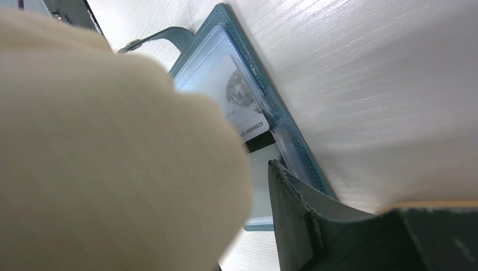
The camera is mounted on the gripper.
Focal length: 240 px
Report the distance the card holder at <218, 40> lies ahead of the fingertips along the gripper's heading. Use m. 0.061 m
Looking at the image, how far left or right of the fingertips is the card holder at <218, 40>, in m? left 0.011 m
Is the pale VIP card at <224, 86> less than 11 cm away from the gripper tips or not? yes
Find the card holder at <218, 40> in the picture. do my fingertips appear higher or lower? lower
